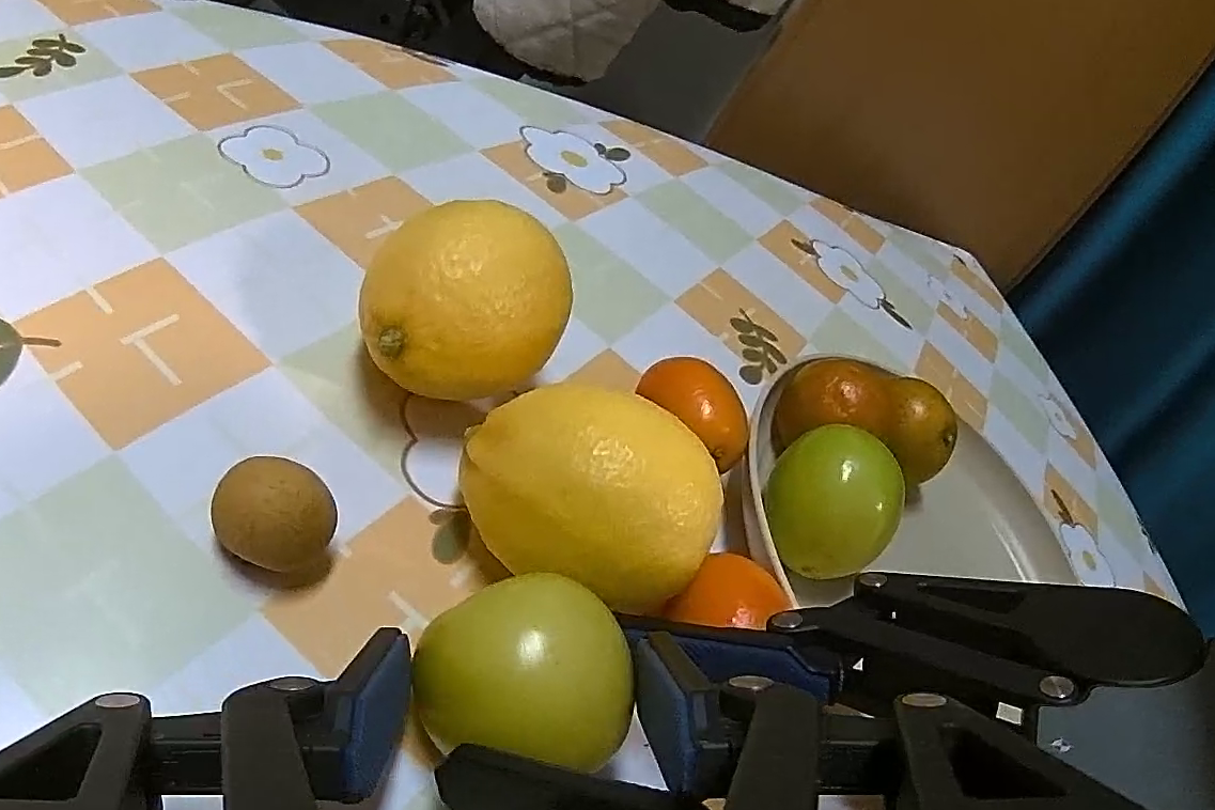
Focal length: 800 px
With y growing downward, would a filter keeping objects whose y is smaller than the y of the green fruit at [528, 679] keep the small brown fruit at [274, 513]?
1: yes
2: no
1: yes

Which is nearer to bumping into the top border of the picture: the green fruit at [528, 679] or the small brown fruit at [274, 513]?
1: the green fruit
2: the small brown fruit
2: the small brown fruit

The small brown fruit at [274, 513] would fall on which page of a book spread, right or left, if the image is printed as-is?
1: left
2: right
1: left

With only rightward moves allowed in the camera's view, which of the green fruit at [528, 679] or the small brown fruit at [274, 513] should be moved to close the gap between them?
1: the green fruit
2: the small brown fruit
2: the small brown fruit

